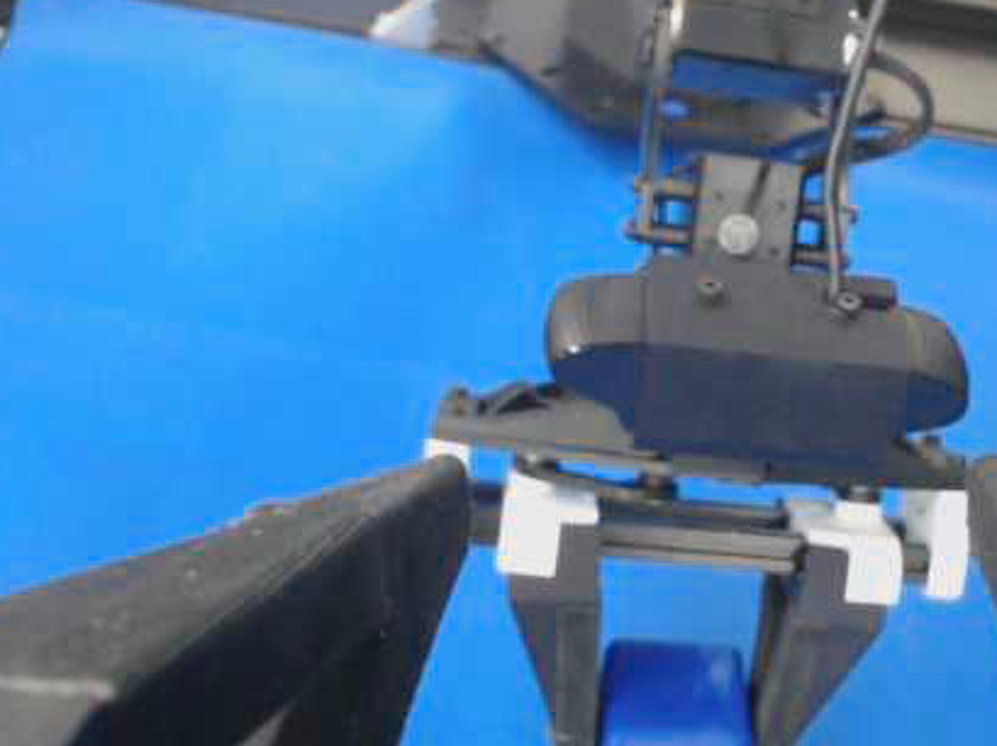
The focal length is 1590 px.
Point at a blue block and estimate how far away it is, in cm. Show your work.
Location: (678, 703)
Edges: (603, 731), (751, 742)
Size in pixels = sqrt((751 - 603)^2 + (742 - 731)^2) = 148 px
True size: about 3.9 cm
Depth = focal length * true size / size in pixels = 1590 * 3.9 / 148 = 41.9 cm
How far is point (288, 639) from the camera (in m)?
0.111
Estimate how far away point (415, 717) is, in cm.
48.1
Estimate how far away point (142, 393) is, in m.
0.578
